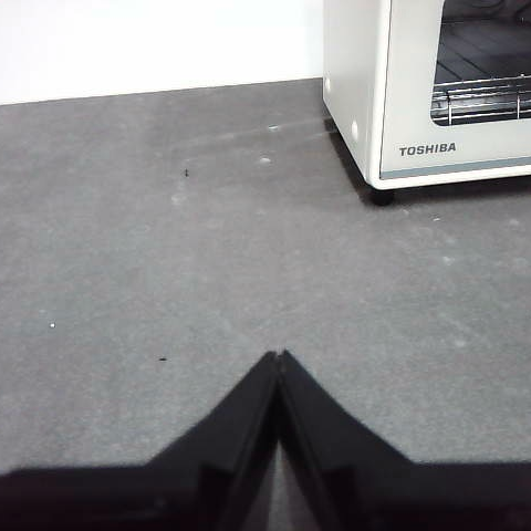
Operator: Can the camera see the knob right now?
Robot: no
Operator: which direction should the robot hand go, and how much, to face the oven located at (468, 100) straight on
Give it in m. Round it. If something is missing from the image, reply "n/a".
Robot: Lining the jaws up with the oven located at (468, 100) requires a translation of 0.13 m to the right and 0.06 m up.
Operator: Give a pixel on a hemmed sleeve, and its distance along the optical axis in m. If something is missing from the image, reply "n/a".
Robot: n/a
